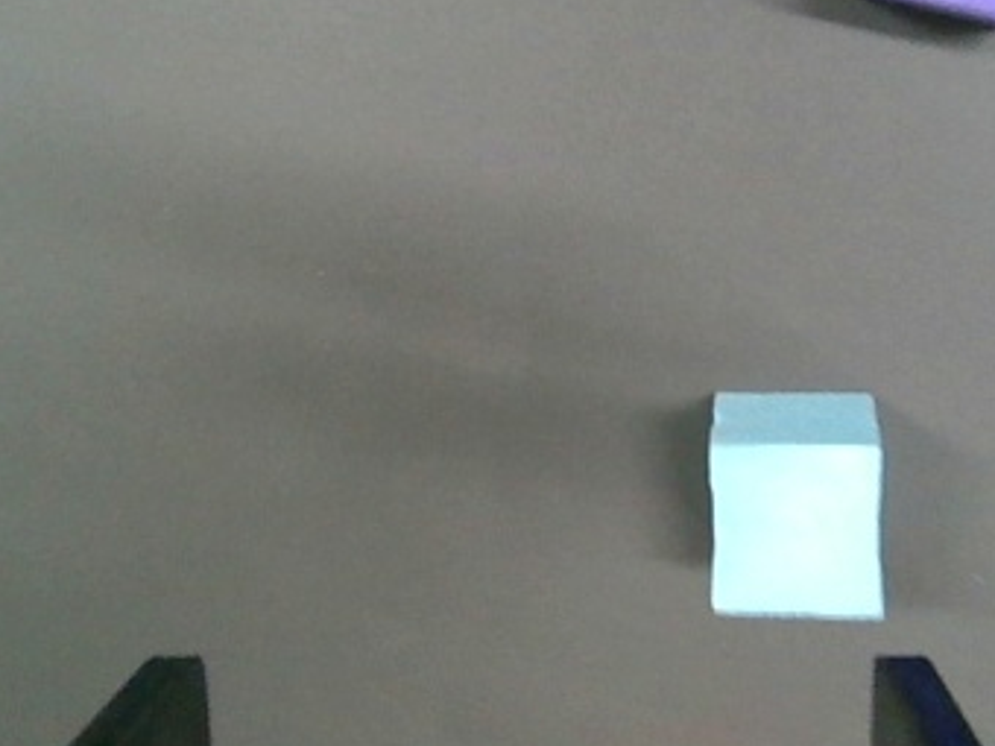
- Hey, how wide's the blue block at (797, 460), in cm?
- 5.5 centimetres
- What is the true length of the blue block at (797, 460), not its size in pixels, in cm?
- 8.2 centimetres
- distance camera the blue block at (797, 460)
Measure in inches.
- 15.1 inches
